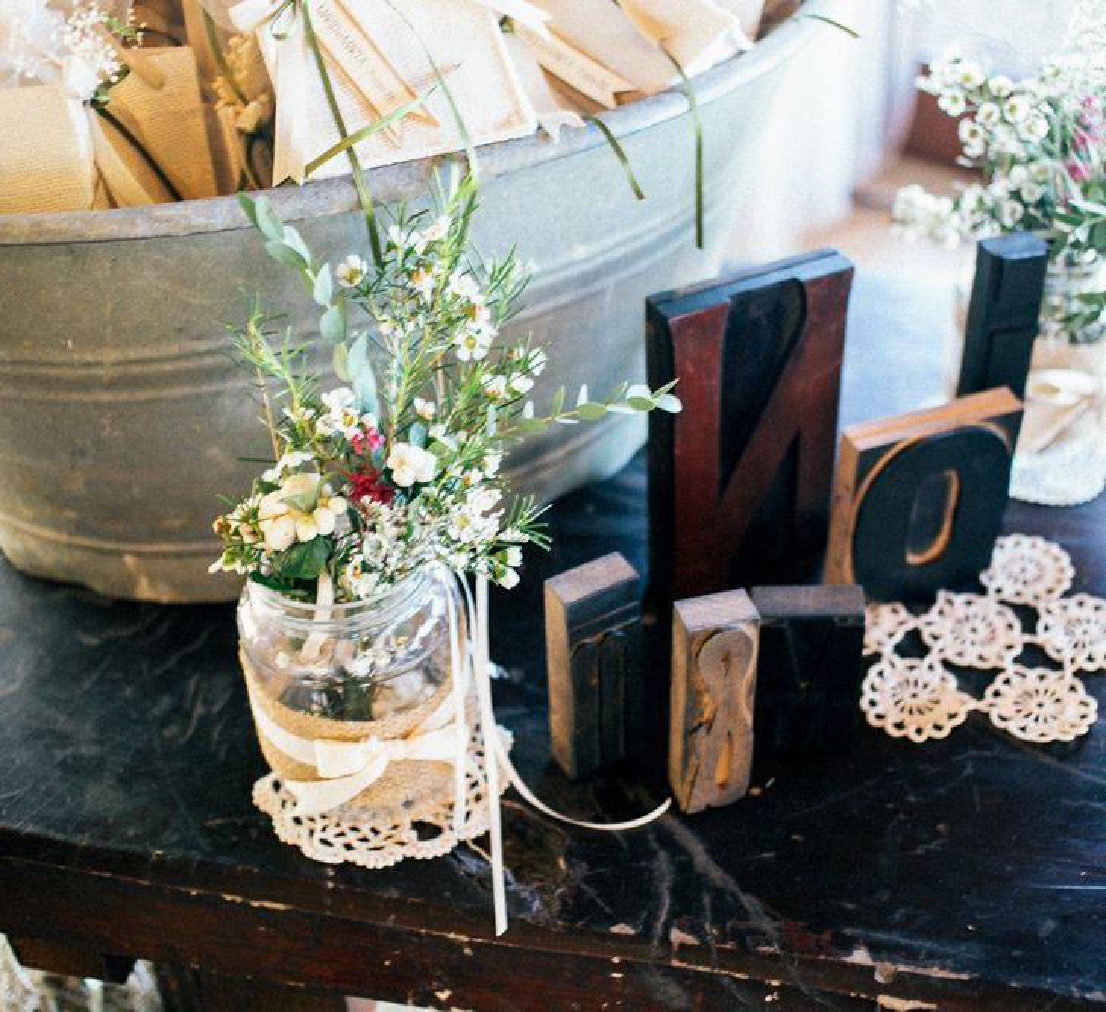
From the lens, the wooden letterpress letter block at [744, 424] is about 88.0 centimetres away.
Looking through the camera, the lace doily under jar at [375, 829] is about 81.7 centimetres away.
Seen from the camera, the white ribbon streamer at [507, 765] lies at a depth of 81.8 centimetres.
In camera coordinates, point [58, 592] has a depth of 95.1 centimetres.
